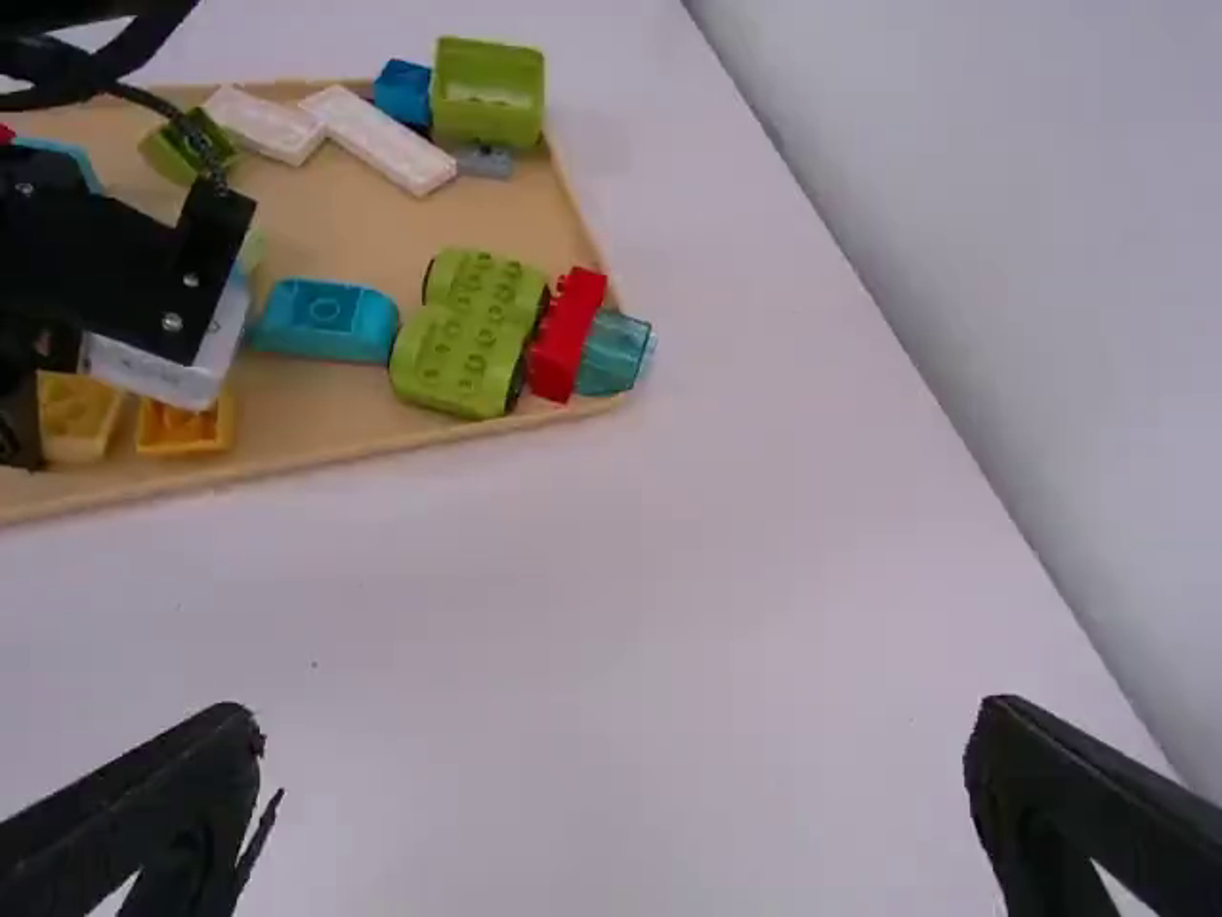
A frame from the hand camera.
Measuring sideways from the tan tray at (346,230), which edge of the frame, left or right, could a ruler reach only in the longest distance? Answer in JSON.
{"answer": "right"}

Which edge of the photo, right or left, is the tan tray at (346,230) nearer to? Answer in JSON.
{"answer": "left"}

